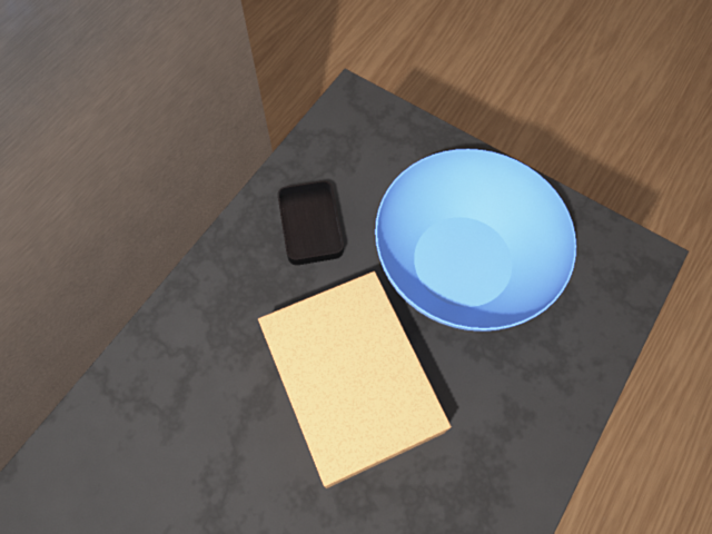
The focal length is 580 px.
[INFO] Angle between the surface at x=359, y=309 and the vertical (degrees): 90
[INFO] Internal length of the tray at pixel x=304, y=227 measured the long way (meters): 0.104
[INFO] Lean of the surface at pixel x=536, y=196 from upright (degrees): 25
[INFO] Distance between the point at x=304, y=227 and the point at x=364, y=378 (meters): 0.233
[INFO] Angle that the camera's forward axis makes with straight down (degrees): 23
